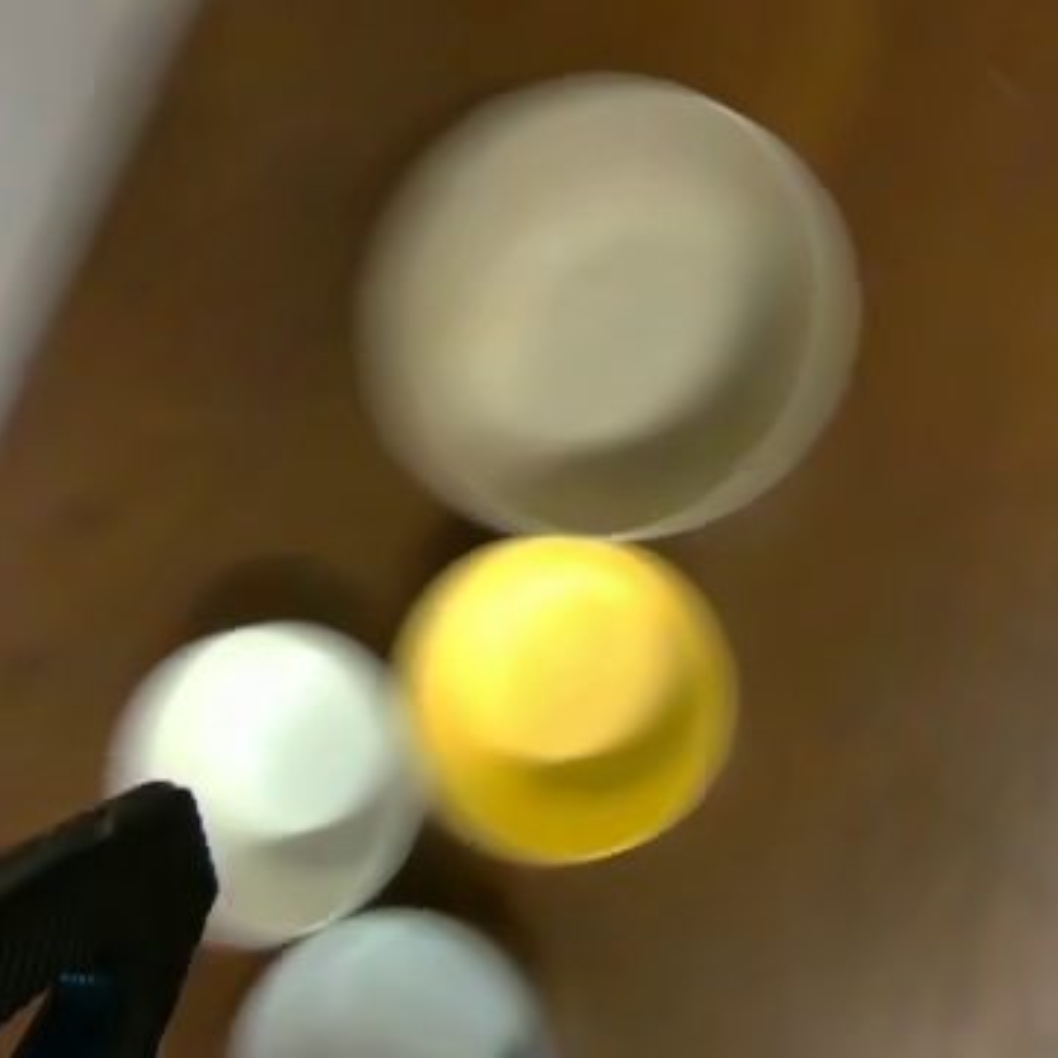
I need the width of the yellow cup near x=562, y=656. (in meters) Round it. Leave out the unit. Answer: 0.13
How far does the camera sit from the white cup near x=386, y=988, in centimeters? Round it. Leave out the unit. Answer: 39
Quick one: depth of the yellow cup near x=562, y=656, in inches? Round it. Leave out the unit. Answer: 15
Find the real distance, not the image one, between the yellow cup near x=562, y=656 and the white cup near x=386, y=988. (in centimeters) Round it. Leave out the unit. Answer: 16
